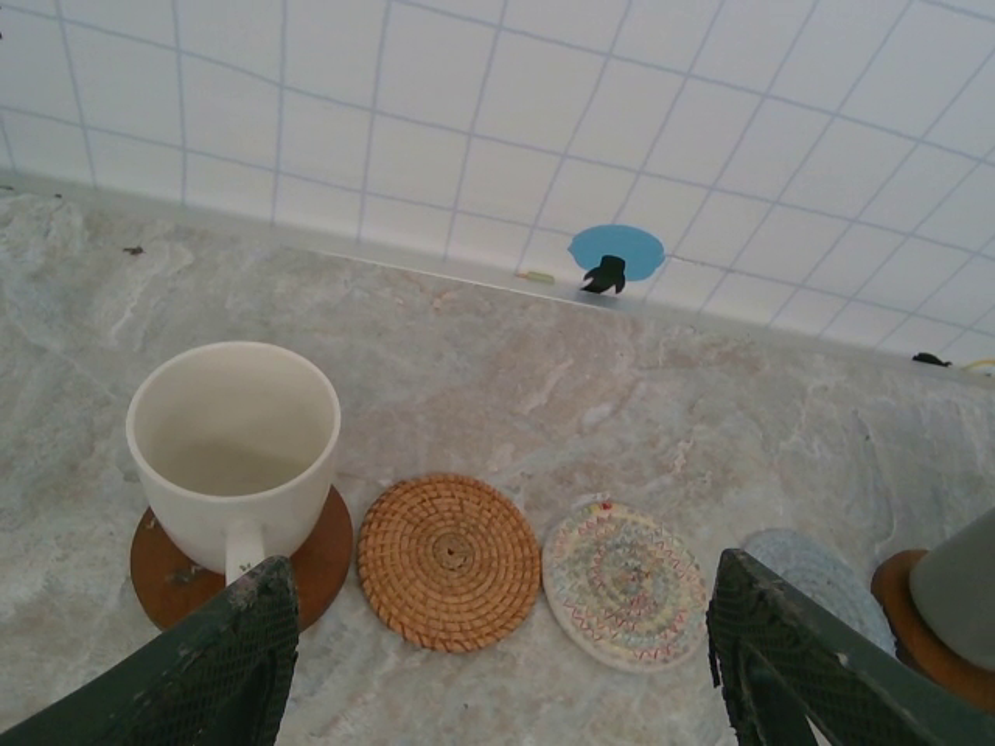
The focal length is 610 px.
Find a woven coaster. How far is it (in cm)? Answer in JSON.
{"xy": [446, 563], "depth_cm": 34.7}
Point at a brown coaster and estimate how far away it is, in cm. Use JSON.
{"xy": [174, 586], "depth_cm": 29.5}
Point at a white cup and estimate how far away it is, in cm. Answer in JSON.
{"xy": [233, 423], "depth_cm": 29.4}
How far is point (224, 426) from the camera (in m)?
0.29
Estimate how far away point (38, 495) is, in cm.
31.9
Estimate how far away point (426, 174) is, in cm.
50.7
